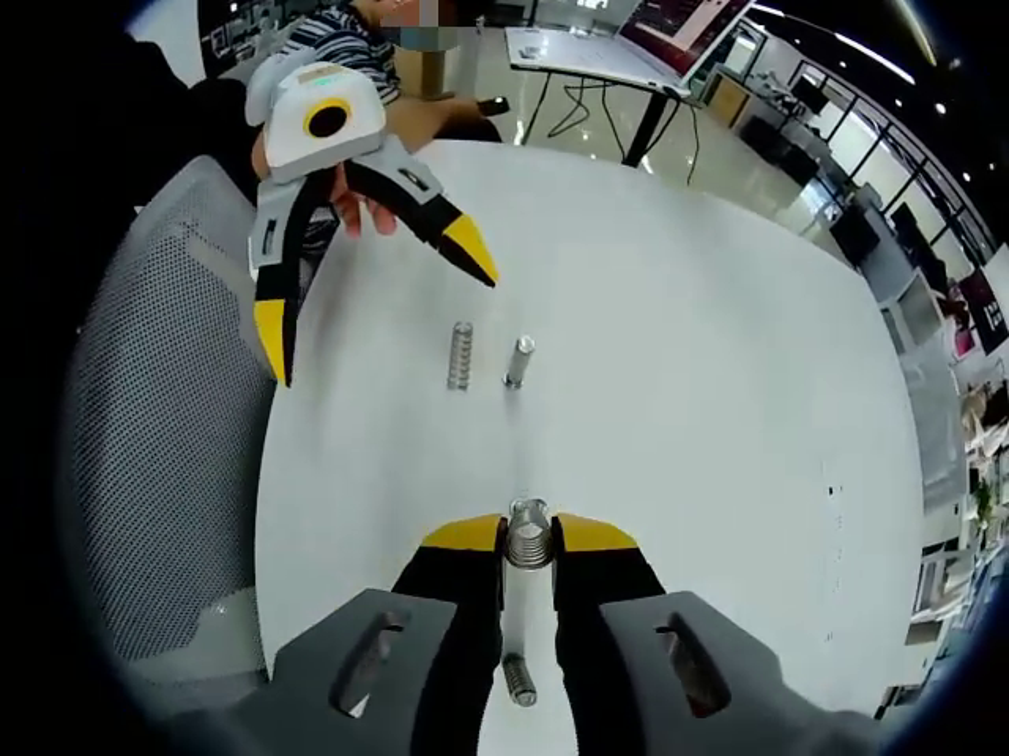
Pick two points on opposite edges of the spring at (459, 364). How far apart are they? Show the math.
Real span: about 5.5 cm
Endpoints: (457, 390), (463, 322)
Apparent span = sqrt((463 - 457)^2 + (390 - 322)^2) = 68 px
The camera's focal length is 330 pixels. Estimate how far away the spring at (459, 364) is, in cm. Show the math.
Depth = focal length * real span / apparent span = 330 * 5.5 / 68 = 26.7 cm
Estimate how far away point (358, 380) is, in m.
0.237
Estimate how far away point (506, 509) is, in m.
0.213
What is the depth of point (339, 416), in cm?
22.3
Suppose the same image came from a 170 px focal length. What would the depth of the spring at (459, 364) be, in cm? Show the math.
Depth = focal length * real span / apparent span = 170 * 5.5 / 68 = 13.8 cm
